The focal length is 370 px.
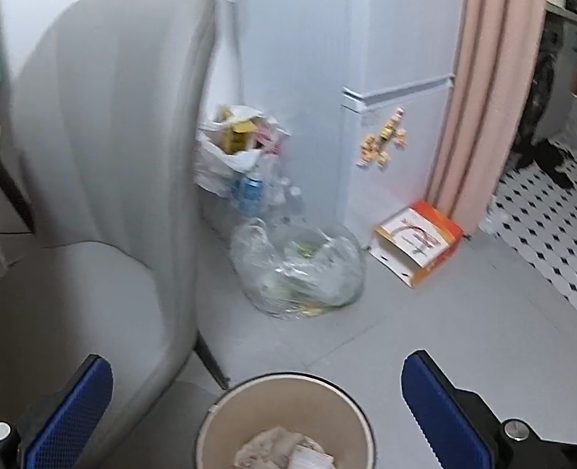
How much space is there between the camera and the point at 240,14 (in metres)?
0.98

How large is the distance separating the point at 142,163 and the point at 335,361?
73.2 cm

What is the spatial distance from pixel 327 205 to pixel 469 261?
590 mm

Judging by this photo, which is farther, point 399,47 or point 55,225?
point 399,47

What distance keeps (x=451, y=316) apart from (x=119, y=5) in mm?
1160

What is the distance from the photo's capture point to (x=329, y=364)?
94.8 cm

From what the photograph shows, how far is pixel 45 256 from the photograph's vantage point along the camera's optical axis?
621 mm

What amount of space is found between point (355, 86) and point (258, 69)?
1.315 feet

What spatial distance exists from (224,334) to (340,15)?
0.88 m

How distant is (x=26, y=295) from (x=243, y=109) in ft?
2.90

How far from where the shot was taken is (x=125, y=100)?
0.47 metres

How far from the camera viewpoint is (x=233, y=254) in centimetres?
99.4

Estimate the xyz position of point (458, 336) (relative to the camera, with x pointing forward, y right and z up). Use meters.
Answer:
(1.005, 0.525, -0.302)

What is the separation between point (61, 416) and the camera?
0.07 meters

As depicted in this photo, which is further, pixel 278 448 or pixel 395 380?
pixel 395 380

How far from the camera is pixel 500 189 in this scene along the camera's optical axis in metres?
1.56

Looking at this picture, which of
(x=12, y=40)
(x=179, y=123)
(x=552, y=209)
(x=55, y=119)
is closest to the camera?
(x=179, y=123)

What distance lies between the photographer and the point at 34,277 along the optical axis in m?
0.58

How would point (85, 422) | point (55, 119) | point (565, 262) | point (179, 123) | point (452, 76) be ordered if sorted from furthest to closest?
point (565, 262) → point (452, 76) → point (55, 119) → point (179, 123) → point (85, 422)

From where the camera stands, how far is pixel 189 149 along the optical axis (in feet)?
1.19

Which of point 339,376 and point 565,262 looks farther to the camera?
point 565,262

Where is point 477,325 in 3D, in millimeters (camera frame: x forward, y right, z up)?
(1031, 605, -279)

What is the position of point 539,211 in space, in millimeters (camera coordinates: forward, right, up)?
(1462, 1210, 122)
